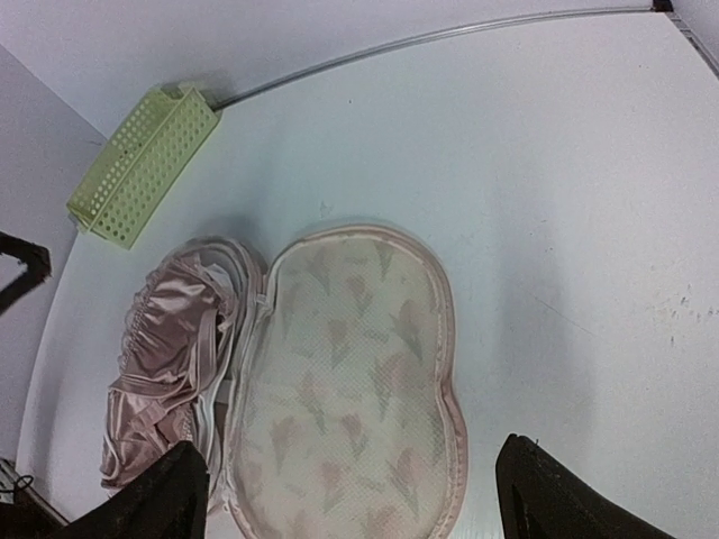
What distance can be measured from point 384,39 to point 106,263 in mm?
583

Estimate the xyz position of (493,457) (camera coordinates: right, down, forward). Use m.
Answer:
(0.098, 0.129, 0.233)

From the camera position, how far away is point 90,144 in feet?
2.38

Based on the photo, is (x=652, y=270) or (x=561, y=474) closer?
(x=561, y=474)

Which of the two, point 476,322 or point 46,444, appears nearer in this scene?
point 476,322

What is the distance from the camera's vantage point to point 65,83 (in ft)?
1.97

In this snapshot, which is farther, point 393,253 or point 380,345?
point 393,253

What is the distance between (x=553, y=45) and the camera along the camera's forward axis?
373 mm

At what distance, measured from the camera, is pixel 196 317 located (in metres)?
0.34

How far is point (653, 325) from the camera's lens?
22.0 cm

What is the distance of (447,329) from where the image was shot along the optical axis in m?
0.29

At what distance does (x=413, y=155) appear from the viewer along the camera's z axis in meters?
0.38

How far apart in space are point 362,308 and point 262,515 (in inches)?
7.96

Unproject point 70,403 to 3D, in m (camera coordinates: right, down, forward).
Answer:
(-0.430, 0.203, 0.457)

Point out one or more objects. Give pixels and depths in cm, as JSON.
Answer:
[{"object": "bra", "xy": [169, 348], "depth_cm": 33.4}, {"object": "light green lattice basket", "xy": [140, 166], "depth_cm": 51.1}, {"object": "bag", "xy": [348, 382], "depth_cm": 30.2}]

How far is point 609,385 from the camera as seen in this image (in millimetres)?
219

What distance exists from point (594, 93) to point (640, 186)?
0.13 metres

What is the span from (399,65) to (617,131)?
292 millimetres
